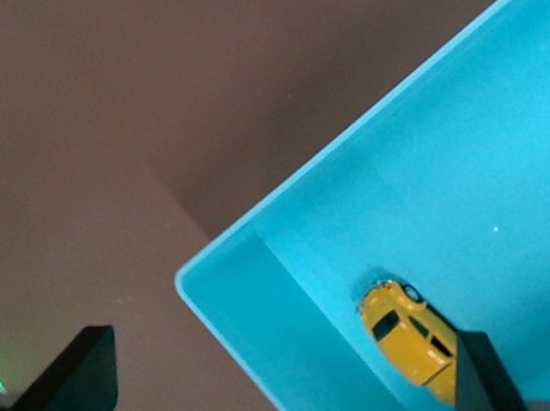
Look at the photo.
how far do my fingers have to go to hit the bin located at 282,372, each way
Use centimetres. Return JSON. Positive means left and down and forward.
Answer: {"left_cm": 1.9, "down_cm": 12.8, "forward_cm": 21.4}
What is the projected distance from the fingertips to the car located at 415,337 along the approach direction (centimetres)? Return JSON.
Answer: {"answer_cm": 22.9}
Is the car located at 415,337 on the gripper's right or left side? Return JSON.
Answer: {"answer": "right"}
